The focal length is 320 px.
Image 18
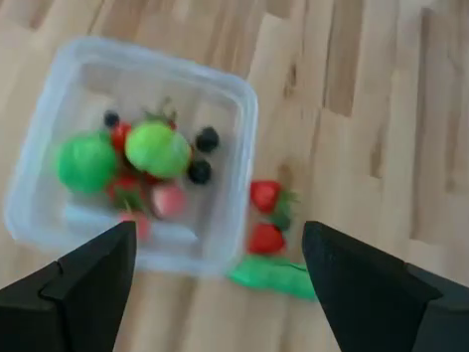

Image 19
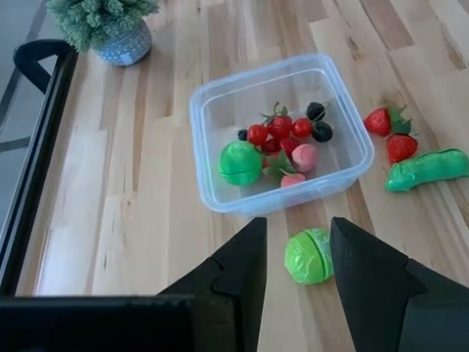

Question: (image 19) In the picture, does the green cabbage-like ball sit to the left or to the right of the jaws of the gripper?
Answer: right

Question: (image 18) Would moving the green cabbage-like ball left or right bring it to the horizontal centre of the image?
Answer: right

